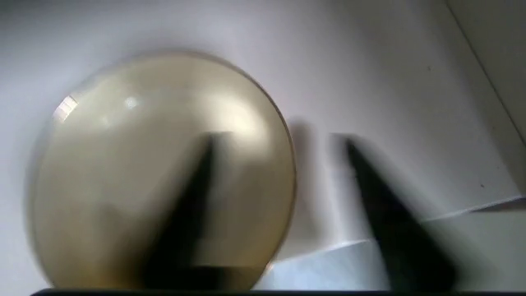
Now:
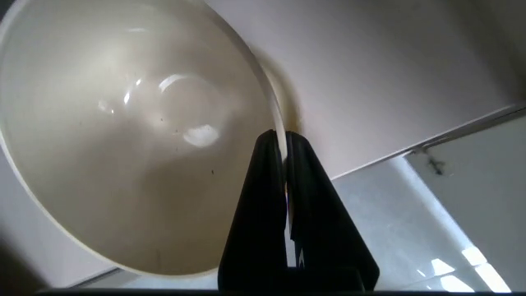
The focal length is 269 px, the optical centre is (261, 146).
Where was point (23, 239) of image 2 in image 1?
out of view
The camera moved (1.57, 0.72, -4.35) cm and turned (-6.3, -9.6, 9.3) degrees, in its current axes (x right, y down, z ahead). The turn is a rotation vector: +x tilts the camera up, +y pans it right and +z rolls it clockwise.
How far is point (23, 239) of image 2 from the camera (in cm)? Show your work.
Match in image 1: out of view, so can't triangulate
Depth by eye: about 23.6 cm
